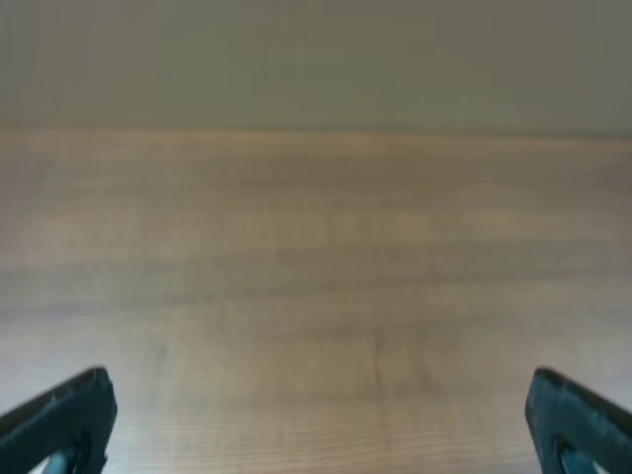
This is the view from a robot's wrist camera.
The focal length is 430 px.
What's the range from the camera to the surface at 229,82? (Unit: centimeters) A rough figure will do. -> 46 cm
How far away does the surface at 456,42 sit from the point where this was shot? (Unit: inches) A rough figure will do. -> 18 in
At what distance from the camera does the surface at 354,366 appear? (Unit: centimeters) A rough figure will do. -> 33 cm
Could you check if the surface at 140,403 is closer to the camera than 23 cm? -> no
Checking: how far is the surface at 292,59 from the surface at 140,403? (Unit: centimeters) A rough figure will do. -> 35 cm
